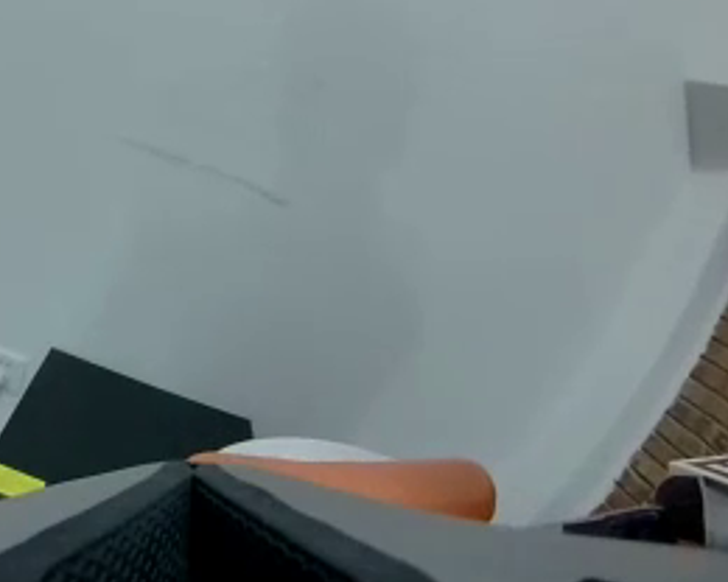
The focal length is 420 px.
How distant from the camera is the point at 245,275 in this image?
0.71 meters

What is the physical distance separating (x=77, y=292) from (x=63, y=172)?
21.4 cm

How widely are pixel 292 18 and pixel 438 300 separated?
0.58 meters

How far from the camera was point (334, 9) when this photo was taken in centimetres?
60.7

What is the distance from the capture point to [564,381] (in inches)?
45.89

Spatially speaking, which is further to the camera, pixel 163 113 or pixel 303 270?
pixel 303 270

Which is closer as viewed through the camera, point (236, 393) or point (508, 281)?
point (236, 393)

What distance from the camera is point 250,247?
69.7 cm

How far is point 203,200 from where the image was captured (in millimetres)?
634

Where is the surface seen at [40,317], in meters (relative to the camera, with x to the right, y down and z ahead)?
(-0.551, 0.058, 0.588)

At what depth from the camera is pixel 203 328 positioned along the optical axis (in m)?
0.72

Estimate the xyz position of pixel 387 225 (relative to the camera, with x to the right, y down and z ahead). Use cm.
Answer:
(4.4, -11.6, 78.4)

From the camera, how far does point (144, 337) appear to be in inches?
26.81

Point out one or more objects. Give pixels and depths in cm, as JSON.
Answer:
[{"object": "fridge", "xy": [96, 415], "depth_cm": 55.4}]

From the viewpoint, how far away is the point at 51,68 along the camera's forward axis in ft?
1.50

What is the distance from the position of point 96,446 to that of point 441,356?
698 millimetres

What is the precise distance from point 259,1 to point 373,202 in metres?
0.38
